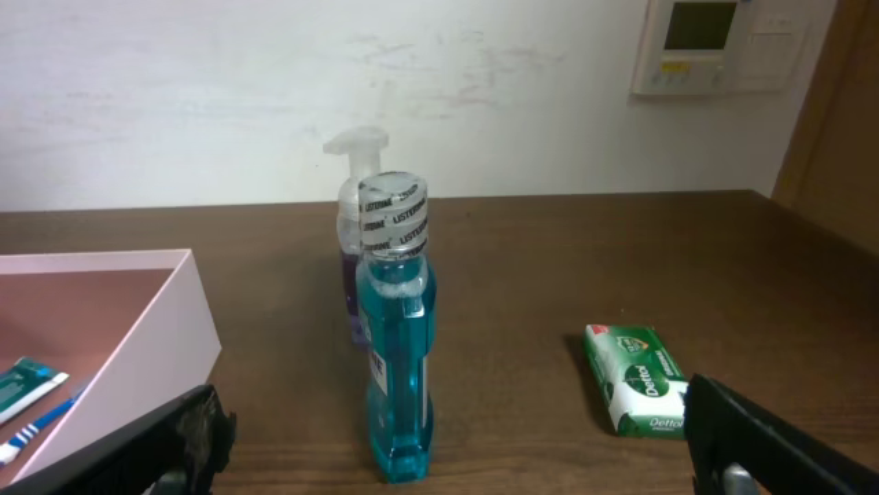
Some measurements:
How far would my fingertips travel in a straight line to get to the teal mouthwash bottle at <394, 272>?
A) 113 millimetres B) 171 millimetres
A) 113 millimetres
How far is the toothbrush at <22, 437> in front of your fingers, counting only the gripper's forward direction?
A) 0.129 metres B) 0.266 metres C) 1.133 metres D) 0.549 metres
A) 0.129 metres
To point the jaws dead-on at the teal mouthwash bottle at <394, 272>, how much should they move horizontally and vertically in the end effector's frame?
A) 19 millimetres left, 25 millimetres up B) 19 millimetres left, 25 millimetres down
B) 19 millimetres left, 25 millimetres down
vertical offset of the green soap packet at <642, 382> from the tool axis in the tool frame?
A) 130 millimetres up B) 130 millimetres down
B) 130 millimetres down
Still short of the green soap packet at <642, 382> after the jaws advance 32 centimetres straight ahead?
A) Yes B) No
B) No
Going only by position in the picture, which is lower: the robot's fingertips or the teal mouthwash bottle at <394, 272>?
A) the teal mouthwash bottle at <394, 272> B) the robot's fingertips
B) the robot's fingertips
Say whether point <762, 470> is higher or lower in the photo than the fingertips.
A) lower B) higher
A) lower
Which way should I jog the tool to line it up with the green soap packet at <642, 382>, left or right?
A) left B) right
B) right
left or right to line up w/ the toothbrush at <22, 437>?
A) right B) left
B) left
